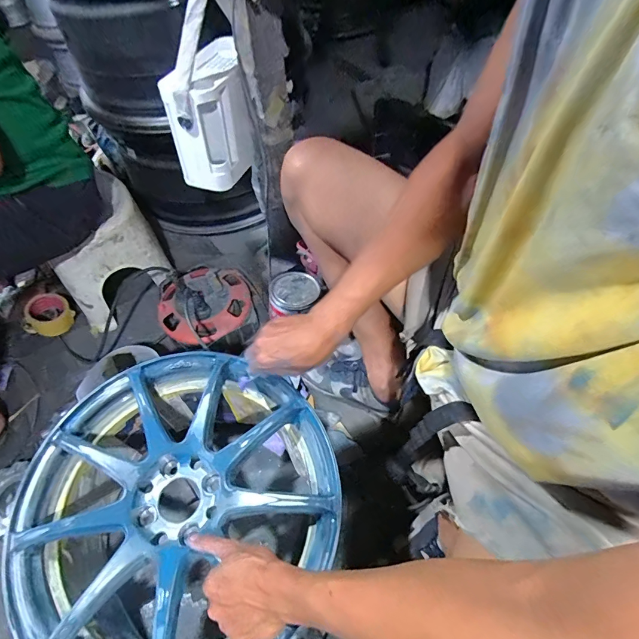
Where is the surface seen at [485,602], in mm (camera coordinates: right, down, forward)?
(95, 165, 216)

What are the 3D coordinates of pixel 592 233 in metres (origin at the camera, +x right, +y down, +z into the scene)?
(0.130, -0.040, 0.207)

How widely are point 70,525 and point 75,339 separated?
0.521m

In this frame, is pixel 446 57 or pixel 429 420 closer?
pixel 429 420

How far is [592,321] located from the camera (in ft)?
0.744

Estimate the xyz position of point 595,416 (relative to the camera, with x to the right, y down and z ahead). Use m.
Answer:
(0.149, 0.055, 0.223)

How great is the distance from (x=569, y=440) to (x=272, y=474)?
0.520m

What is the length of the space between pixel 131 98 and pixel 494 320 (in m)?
0.801

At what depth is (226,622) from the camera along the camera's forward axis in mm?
353

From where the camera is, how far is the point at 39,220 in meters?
0.584

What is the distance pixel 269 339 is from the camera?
485mm

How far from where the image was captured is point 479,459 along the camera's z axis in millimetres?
395

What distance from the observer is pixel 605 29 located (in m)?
0.199

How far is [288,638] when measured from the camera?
1.180ft

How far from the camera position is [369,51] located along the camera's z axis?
1464 millimetres

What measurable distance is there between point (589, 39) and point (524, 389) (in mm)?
190

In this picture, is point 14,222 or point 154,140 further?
point 154,140

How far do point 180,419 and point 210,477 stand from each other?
220mm

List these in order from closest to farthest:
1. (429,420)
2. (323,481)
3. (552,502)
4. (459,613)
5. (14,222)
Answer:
(459,613), (552,502), (429,420), (323,481), (14,222)

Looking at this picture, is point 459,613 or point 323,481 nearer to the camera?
point 459,613

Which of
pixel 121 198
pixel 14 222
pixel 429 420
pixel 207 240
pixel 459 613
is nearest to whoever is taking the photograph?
pixel 459 613

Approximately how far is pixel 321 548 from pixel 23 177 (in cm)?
67.4

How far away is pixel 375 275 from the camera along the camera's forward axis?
443 mm
